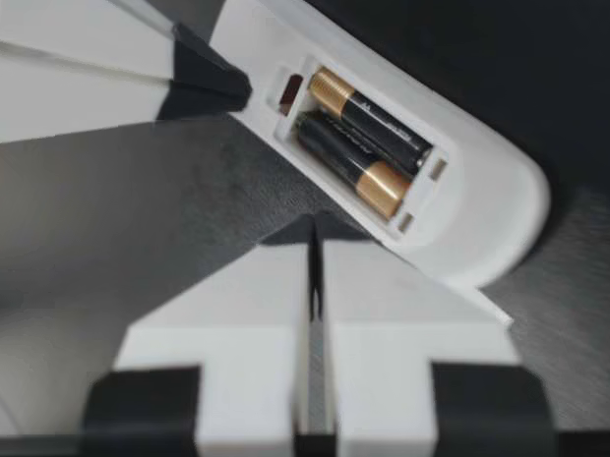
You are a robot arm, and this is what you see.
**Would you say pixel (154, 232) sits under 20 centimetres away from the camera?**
No.

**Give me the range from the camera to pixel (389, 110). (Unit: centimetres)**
19.0 centimetres from the camera.

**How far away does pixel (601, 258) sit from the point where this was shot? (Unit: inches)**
Roughly 7.1 inches.

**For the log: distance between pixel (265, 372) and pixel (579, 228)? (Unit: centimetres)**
Close to 14.8 centimetres.

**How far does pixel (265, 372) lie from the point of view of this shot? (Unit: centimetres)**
Roughly 6.2 centimetres from the viewpoint.

